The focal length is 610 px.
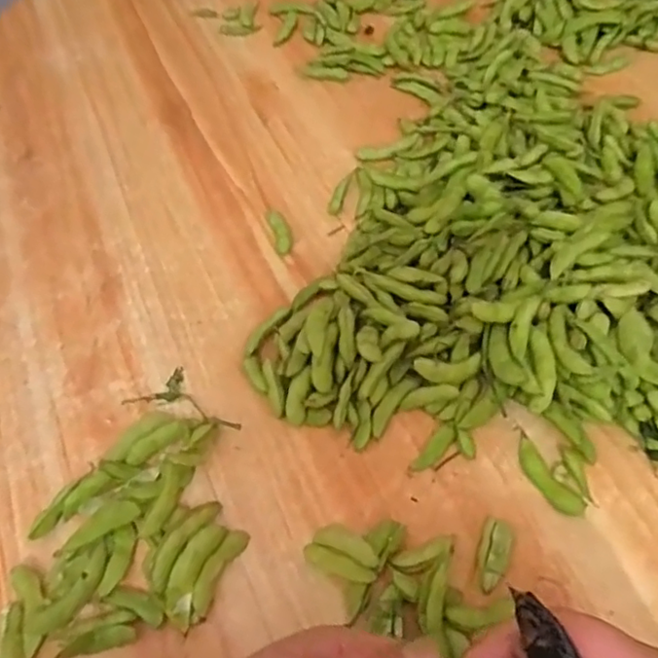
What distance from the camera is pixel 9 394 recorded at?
1.441 feet

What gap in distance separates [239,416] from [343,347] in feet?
0.282

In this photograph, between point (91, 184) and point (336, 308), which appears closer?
point (336, 308)

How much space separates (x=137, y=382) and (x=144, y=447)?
0.190 feet

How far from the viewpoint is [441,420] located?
1.291 feet

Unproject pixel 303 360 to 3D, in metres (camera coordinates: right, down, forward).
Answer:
(-0.017, 0.021, 0.404)

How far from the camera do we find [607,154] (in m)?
0.494

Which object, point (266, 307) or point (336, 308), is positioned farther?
point (266, 307)

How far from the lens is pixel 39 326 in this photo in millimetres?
470

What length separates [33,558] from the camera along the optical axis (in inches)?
14.64

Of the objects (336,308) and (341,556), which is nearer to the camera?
(341,556)

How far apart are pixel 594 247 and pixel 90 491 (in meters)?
0.366

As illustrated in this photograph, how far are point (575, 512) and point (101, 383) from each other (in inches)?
12.83

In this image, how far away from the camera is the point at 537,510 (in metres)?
0.361

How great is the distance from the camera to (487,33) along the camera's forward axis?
603 mm

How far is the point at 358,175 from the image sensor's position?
1.705ft

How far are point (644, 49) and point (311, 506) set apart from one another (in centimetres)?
54.7

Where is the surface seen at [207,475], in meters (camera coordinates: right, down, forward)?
(-0.078, 0.095, 0.392)

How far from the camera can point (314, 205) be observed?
0.514m

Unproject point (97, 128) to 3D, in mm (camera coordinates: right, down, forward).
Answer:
(-229, -198, 602)

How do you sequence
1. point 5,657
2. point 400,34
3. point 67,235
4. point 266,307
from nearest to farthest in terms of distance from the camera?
point 5,657 → point 266,307 → point 67,235 → point 400,34

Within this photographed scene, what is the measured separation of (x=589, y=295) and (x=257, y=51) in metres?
0.446

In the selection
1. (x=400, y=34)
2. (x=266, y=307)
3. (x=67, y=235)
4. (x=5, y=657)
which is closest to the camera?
(x=5, y=657)
